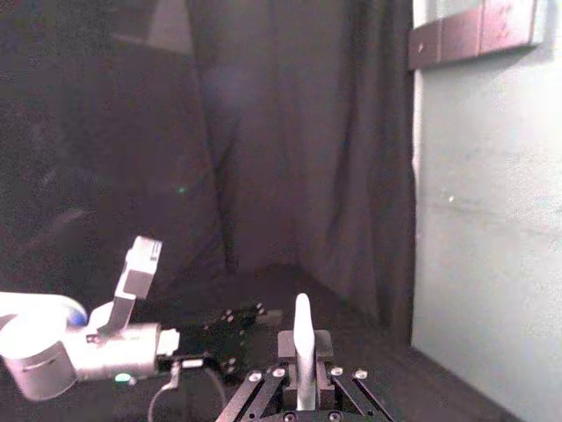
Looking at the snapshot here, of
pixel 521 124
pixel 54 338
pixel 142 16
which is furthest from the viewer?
pixel 142 16

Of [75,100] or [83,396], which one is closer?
[83,396]

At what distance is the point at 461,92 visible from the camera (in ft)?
2.435

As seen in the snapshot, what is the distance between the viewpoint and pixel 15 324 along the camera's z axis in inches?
14.15

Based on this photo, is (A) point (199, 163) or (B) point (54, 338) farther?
(A) point (199, 163)

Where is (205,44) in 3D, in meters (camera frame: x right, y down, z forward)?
(-0.161, -0.361, 0.742)

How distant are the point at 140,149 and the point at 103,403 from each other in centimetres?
49.5

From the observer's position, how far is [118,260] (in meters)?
0.804

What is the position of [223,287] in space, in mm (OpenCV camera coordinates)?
(-136, 183, 829)

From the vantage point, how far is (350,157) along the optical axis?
34.40 inches

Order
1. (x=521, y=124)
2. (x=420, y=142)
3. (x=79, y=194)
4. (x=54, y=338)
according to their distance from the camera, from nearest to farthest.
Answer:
(x=54, y=338), (x=521, y=124), (x=79, y=194), (x=420, y=142)

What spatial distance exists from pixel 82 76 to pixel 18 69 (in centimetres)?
10.9

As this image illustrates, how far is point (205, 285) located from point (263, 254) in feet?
0.560

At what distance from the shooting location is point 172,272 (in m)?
0.848

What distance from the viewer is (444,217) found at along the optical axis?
0.829 m

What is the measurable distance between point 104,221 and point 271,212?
39.4cm

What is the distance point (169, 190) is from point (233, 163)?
0.525 ft

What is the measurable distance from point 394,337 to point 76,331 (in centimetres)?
48.2

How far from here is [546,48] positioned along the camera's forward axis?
59.4cm

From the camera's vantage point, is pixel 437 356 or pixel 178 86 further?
pixel 437 356

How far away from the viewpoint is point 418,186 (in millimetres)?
881

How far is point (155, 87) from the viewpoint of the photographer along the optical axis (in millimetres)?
735

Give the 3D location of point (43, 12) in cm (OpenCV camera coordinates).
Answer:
(-44.7, -37.5, 64.8)
